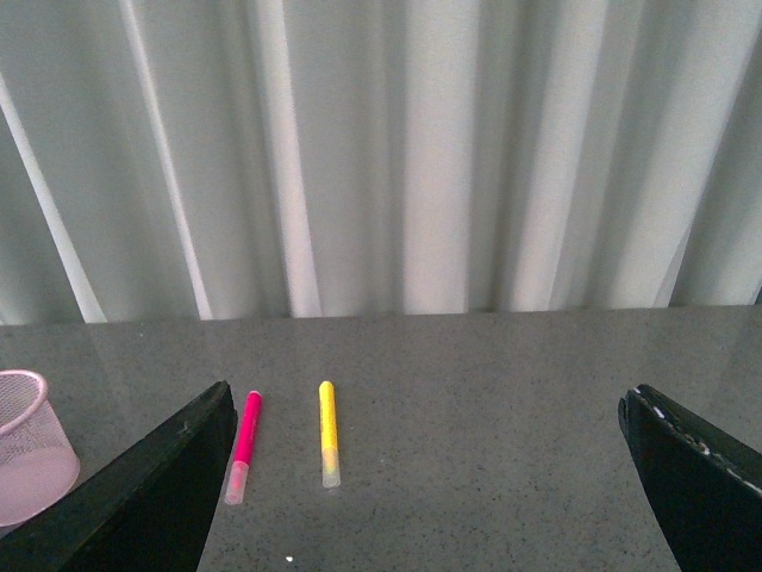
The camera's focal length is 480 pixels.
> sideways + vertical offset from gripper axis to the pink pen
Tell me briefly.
Just 140 mm to the left and 280 mm down.
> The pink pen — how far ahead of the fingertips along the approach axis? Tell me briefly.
Roughly 252 mm ahead of the tips.
